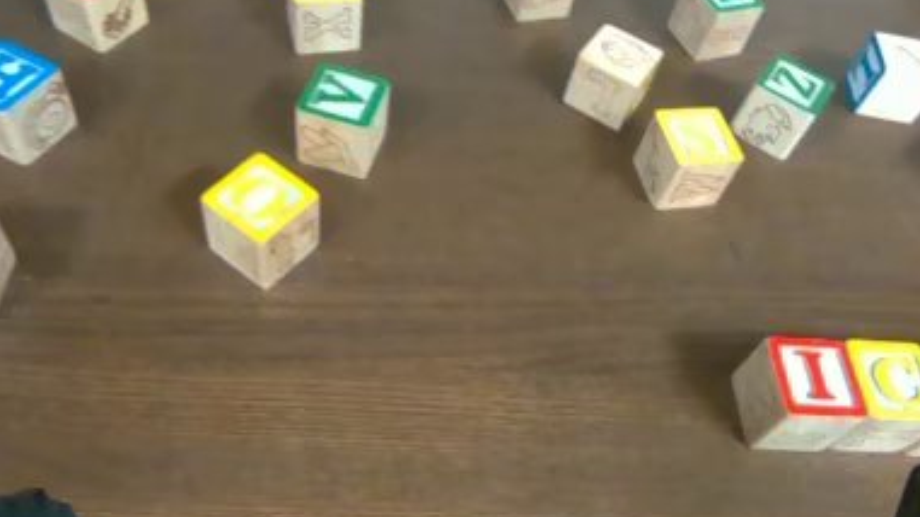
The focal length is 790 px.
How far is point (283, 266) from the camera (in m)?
0.290
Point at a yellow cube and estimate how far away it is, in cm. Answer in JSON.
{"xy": [257, 204], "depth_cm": 27.5}
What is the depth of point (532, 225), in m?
0.325
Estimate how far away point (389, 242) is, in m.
0.309
